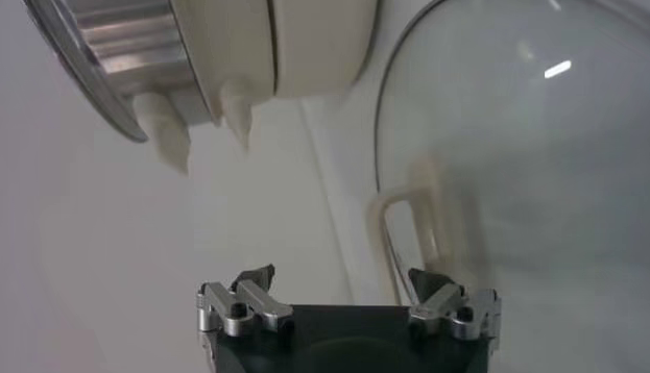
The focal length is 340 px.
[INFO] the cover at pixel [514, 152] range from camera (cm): 18.9
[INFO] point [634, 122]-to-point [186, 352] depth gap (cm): 44.2
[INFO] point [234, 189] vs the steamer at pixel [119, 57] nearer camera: steamer at pixel [119, 57]
